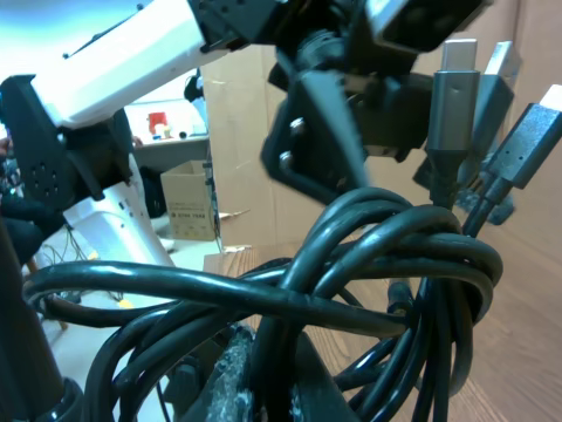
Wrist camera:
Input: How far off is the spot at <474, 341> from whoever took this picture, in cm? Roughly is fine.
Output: 64
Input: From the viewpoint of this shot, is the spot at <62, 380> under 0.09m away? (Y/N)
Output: N.
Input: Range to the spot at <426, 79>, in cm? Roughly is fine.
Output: 23
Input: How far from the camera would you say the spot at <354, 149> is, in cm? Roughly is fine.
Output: 17
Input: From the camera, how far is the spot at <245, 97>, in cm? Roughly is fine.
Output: 92
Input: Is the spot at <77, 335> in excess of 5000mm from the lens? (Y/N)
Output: N.
